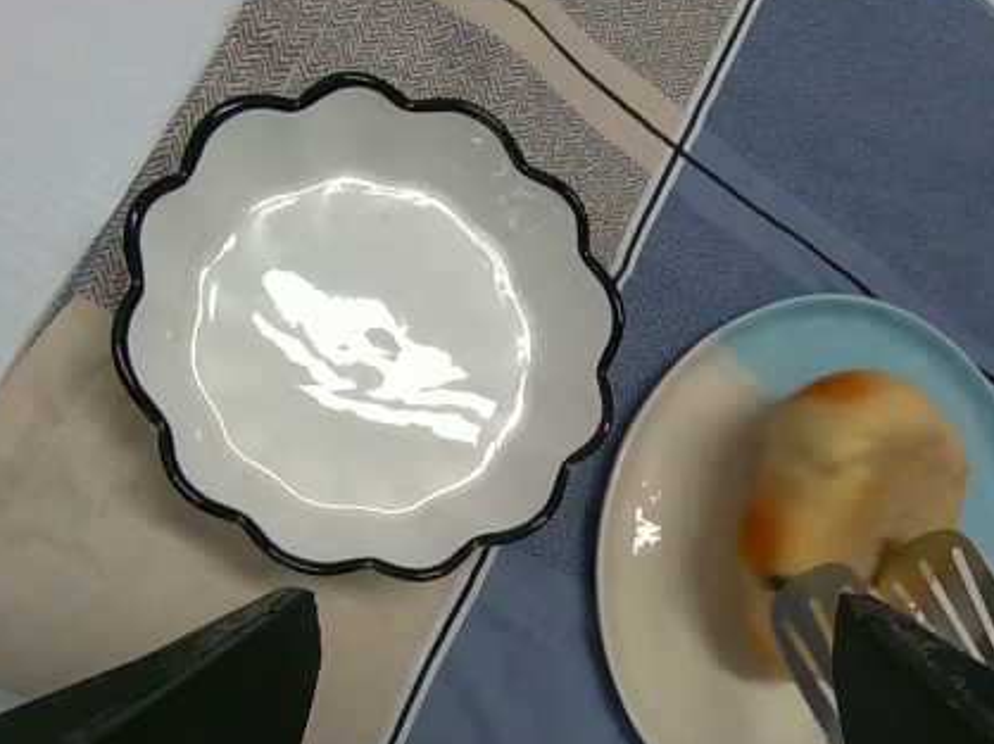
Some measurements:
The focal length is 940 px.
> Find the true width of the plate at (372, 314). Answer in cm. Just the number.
13.6
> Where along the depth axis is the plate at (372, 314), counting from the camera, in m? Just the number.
0.292
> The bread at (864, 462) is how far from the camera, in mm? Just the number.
294
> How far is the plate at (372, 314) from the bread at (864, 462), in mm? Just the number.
161
